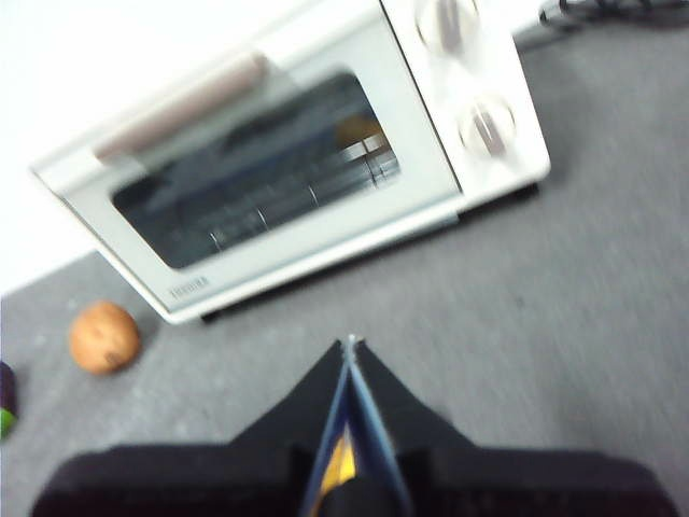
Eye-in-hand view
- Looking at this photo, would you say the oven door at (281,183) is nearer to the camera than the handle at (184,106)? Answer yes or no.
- no
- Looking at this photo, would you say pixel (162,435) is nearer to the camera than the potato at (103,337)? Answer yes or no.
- yes
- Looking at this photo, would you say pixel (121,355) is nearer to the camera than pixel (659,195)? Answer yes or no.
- no
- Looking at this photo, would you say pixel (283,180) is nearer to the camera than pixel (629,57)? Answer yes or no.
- yes
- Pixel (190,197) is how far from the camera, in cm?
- about 39cm
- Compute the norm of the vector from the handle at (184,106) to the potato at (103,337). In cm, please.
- about 27cm
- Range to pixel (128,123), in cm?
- about 34cm
